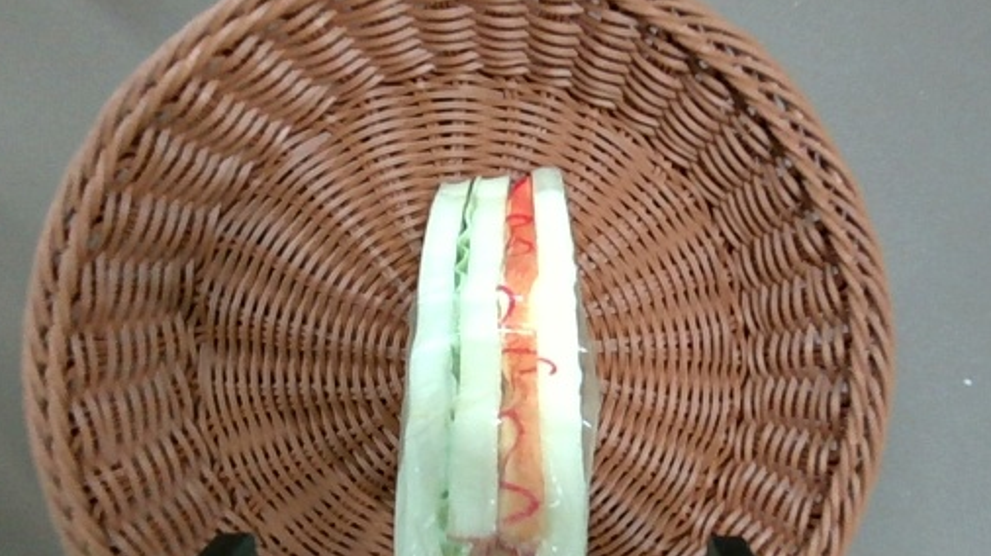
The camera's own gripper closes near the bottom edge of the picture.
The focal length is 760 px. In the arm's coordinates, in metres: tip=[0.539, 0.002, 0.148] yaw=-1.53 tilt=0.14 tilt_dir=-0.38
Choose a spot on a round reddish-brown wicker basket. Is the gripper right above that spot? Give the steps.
Round reddish-brown wicker basket: pixel (222, 284)
Spot straight below the gripper: (488, 510)
Error right in the picture ~ -0.104 m
Error up in the picture ~ 0.056 m
Picture right, in the arm's axes = (cos(yaw), sin(yaw)) = (cos(-1.53), sin(-1.53)) = (0.041, -0.999)
Picture up, in the arm's axes = (-sin(yaw), cos(yaw)) = (0.999, 0.041)
Move = error right * picture right + error up * picture up = -0.104 * (0.041, -0.999) + 0.056 * (0.999, 0.041) = (0.052, 0.106) m
Goal = tip + move = (0.539, 0.002) + (0.052, 0.106) = (0.591, 0.108) m
Distance to move = sqrt(0.052**2 + 0.106**2) = 0.118 m
Lined up (within 0.02 m)? 0.118 >= 0.02, so no
